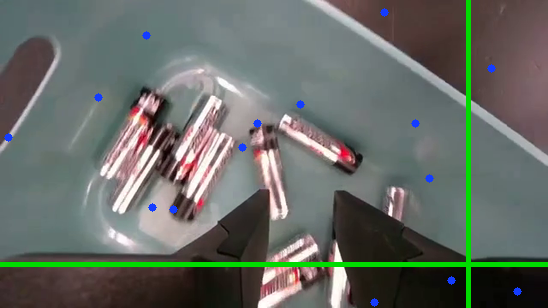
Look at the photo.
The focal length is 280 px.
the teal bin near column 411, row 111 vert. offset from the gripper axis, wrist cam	Up: 0.035 metres
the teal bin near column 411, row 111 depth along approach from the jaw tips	0.010 metres
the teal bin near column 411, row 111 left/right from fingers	Right: 0.042 metres
